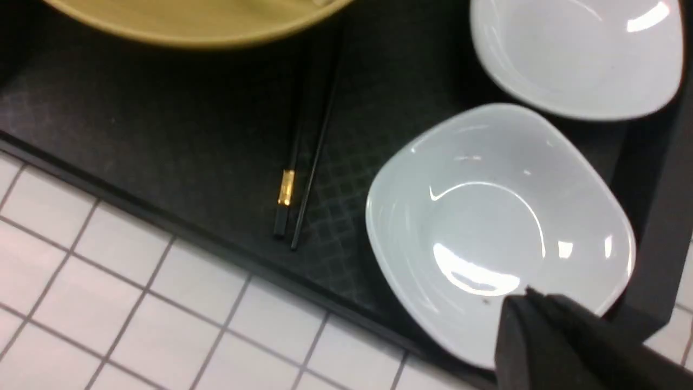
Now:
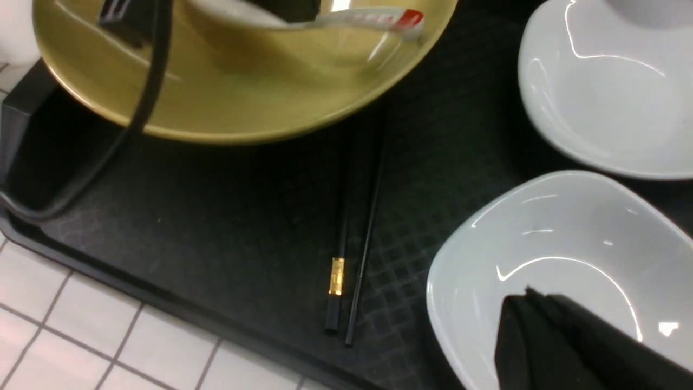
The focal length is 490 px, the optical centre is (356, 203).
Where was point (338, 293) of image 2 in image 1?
[286, 203]
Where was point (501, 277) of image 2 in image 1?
[433, 197]
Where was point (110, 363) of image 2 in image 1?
[67, 253]
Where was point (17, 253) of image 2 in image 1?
out of view
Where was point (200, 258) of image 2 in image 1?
[155, 161]
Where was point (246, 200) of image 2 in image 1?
[201, 108]
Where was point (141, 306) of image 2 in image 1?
[96, 202]
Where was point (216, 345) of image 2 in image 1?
[170, 243]
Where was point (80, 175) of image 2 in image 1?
[29, 69]
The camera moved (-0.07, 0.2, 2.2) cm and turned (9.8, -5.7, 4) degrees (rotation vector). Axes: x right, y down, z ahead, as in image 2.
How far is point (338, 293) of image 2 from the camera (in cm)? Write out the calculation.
Same point in image 1: (286, 203)
Lens distortion: small
Corrected for the turn = (286, 203) rotated by (-9.8, 5.7, -4) degrees = (338, 290)
Disparity in y = 290 - 293 = -3 px, too small to triangulate
Estimated depth ~ 26.3 cm
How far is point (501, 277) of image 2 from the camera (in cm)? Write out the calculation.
Same point in image 1: (433, 197)
Lens distortion: small
Corrected for the turn = (433, 197) rotated by (-9.8, 5.7, -4) degrees = (488, 275)
Disparity in x = 488 - 501 = -13 px
Pixels from centre = 488 - 356 = 132 px
Depth = (focal length * move right - pixels from centre * move ahead) / disparity = (490 * (-0.07) - 132 * 2.2) / (-13) = (-34.3 - 290.4) / (-13) = -324.7 / (-13) = 25.0 cm
